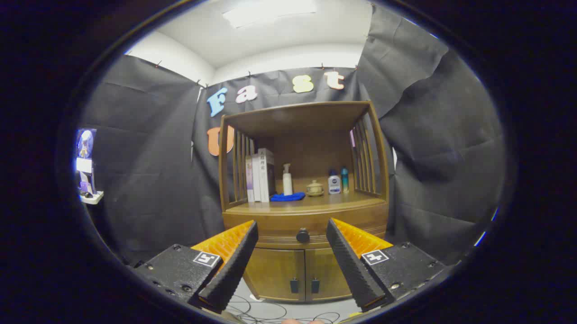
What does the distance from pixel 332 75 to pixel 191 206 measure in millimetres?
1993

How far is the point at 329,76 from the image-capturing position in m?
1.211

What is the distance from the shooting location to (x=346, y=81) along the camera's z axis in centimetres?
117.5

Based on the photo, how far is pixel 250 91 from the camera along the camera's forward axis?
4.175 ft

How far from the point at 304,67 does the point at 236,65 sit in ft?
4.544

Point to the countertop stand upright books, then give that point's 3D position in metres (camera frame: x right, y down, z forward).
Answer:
(260,176), at (-0.139, 0.061, 0.626)

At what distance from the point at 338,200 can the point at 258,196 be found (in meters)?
0.343

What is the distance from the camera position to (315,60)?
4.664ft

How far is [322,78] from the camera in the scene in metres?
1.224

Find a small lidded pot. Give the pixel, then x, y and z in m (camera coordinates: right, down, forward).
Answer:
(314, 188), at (0.105, 0.133, 0.668)

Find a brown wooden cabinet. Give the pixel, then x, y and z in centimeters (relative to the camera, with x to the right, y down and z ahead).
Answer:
(306, 270), at (4.7, 40.7, 35.2)

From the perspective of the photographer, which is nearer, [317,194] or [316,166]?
[317,194]

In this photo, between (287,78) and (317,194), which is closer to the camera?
(317,194)

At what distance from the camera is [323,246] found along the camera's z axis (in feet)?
1.188

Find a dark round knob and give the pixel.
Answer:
(303, 235)

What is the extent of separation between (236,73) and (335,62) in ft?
4.830

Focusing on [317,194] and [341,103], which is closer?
[341,103]

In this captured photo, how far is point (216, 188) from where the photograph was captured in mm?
1081

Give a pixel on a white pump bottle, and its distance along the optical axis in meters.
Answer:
[287,181], 0.710 meters

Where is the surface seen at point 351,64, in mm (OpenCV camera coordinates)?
(746, -1440, 1269)

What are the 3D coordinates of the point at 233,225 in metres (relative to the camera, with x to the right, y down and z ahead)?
(-0.194, 0.231, 0.406)

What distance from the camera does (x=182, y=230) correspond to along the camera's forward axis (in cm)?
81.8
